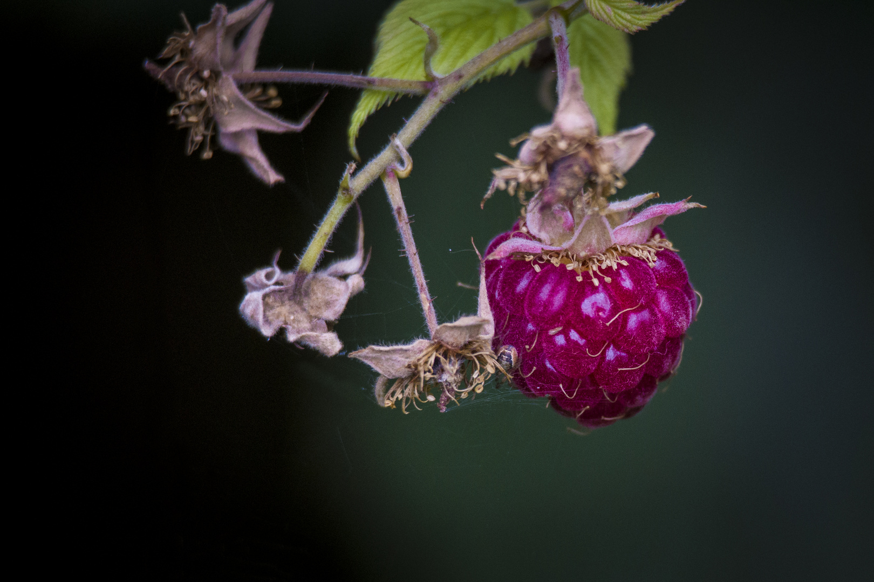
Query: Please report the distance between the lens and the spot at column 394, row 23. In cm, please.
Result: About 9.0 cm from the camera.
Query: The fruit stalk at column 410, row 241 is how far from the camera, in cm?
Result: It's about 6.8 cm away.
Query: What is the depth value of the spot at column 245, row 23, in cm?
Result: That's 7.1 cm.
Query: Depth reading at the spot at column 581, row 309, in cm?
Result: Somewhere near 6.8 cm.
Query: What distance separates the spot at column 564, row 263 from the camera, in cm?
Result: About 7.0 cm from the camera.
